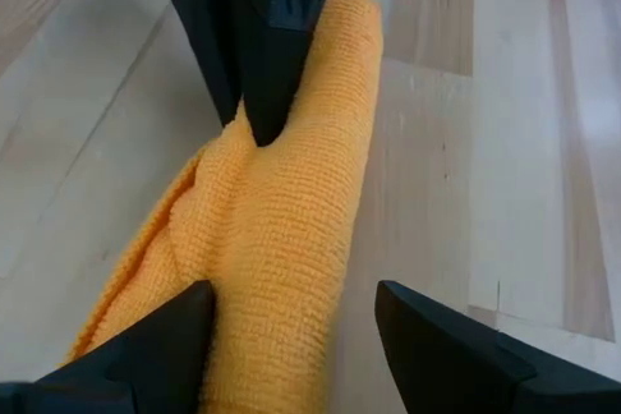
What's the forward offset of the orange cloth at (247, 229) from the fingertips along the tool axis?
1.0cm

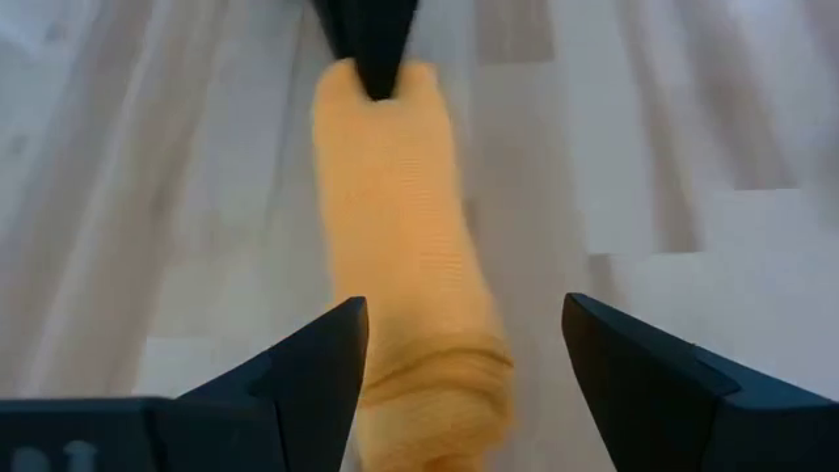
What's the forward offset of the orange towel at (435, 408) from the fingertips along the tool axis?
0.8cm

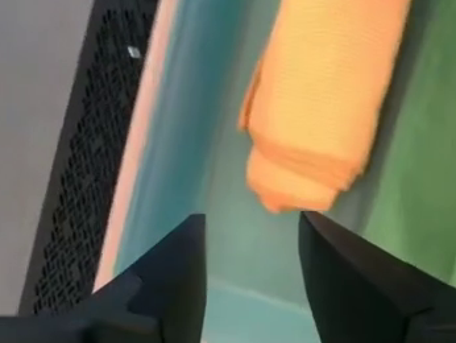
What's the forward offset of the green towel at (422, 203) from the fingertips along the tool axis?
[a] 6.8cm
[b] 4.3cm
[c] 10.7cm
[a] 6.8cm

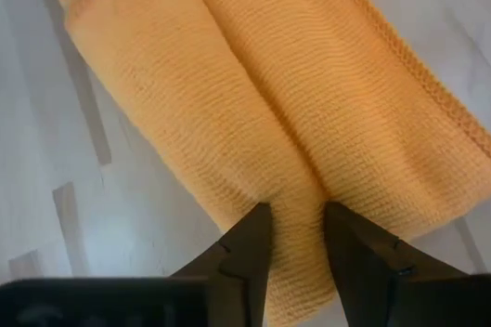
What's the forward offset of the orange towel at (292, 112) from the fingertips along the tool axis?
1.3cm

